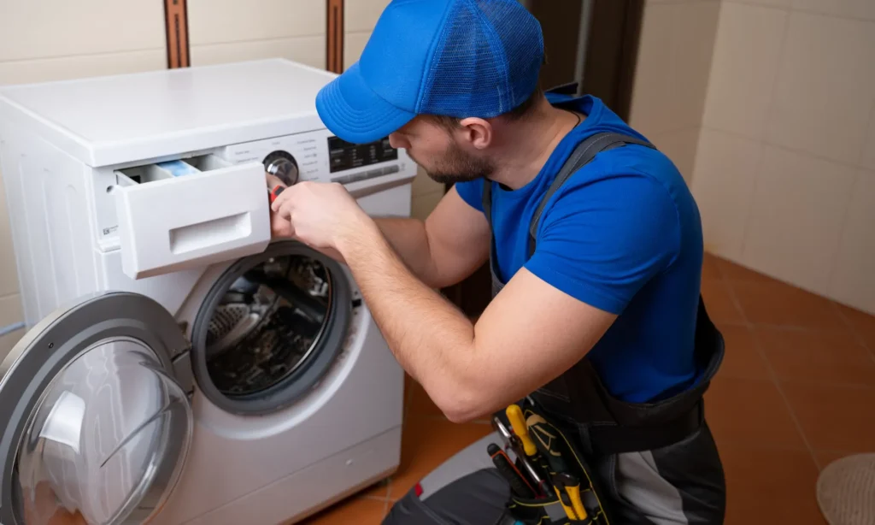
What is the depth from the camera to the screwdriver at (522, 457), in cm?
136.2
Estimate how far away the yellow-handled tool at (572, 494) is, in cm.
128.9
